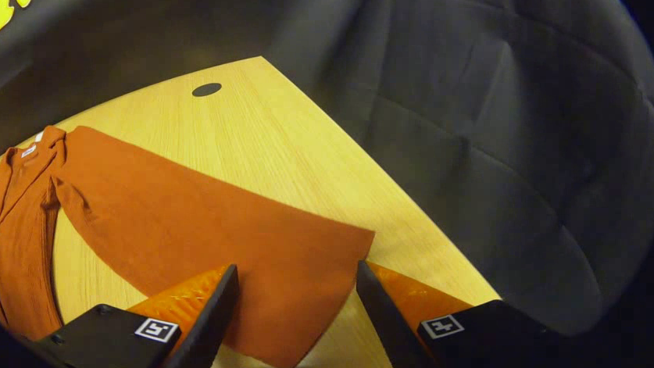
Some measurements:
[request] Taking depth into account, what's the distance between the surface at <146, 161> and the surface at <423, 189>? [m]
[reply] 0.634 m
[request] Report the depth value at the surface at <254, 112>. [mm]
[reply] 310 mm
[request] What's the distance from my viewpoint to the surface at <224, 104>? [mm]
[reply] 330 mm
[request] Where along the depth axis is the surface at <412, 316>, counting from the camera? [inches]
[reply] 3.5 in
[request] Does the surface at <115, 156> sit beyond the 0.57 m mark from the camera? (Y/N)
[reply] N
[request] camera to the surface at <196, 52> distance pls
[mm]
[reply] 409 mm
